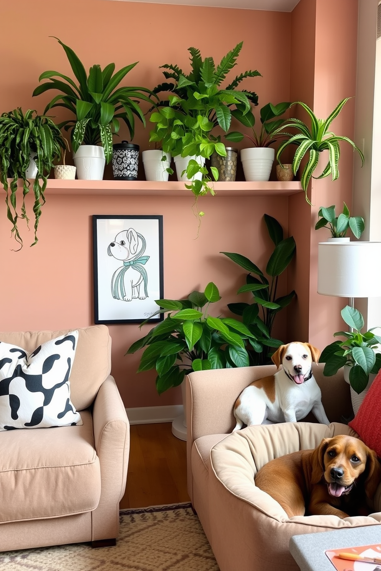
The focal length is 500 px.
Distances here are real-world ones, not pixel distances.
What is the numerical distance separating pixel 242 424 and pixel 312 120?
5.30ft

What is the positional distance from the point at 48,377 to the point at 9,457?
1.26ft

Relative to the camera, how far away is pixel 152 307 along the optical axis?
10.4 feet

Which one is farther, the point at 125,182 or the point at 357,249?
the point at 125,182

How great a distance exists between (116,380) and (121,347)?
216mm

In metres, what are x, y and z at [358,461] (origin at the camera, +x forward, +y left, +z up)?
(1.60, -0.54, -0.57)

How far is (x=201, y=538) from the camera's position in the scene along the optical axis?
201 cm

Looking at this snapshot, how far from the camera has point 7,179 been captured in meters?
2.64

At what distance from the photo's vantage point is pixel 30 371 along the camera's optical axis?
6.93 ft

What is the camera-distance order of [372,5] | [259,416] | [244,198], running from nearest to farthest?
[259,416], [372,5], [244,198]

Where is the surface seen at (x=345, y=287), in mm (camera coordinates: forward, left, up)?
(2236, -699, -8)

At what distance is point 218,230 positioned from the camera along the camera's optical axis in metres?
3.20

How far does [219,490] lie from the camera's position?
163 centimetres

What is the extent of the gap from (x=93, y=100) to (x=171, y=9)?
0.82 meters

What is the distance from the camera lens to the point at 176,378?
2.81 metres

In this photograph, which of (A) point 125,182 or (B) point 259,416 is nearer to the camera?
(B) point 259,416

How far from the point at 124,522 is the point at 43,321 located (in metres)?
1.38

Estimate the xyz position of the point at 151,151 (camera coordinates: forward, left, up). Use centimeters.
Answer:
(282, 22, 76)

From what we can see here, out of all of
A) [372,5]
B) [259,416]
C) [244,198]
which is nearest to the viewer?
[259,416]

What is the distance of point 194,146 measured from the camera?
104 inches

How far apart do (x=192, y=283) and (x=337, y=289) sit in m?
1.16

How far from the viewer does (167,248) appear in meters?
3.16
